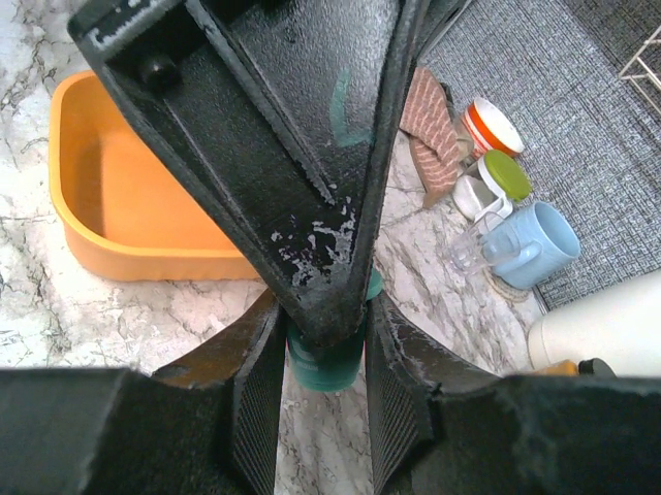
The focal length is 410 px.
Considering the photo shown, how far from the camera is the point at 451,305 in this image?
484mm

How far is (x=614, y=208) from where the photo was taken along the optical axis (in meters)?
0.581

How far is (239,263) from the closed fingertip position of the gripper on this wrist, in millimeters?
159

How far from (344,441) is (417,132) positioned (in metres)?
0.440

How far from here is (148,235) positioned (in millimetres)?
322

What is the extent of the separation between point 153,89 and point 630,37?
0.717m

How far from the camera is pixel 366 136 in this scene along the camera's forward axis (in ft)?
0.291

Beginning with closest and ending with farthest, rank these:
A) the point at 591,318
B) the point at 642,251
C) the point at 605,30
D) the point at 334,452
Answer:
the point at 334,452, the point at 591,318, the point at 642,251, the point at 605,30

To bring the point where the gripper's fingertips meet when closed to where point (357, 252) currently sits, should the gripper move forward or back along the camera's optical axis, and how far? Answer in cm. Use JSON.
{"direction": "back", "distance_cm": 5.3}

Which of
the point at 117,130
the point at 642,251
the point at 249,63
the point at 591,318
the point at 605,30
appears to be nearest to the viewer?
the point at 249,63

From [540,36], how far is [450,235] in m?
0.399

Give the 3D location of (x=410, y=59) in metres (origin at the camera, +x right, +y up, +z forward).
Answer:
(0.017, 0.041, 0.086)

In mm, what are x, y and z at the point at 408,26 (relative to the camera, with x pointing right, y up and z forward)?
(15, 45, 81)

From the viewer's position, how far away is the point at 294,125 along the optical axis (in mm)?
89

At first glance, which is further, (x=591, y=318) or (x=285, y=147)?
(x=591, y=318)

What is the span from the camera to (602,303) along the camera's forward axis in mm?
466

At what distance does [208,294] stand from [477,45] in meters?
0.713

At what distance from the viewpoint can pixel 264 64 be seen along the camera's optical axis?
86 mm

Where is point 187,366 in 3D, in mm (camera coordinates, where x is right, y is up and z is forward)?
(-28, -22, 77)

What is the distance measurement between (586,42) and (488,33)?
18.5 centimetres

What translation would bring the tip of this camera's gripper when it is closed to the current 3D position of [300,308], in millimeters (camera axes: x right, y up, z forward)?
(-2, 3, -49)

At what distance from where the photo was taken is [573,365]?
1.307 feet

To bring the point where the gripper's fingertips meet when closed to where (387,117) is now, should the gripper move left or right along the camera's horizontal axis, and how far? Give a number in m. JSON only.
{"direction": "right", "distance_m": 0.018}

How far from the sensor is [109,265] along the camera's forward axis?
0.856 feet

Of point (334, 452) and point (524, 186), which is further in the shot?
point (524, 186)

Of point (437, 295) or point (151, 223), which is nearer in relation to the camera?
point (151, 223)

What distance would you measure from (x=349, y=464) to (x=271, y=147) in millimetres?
299
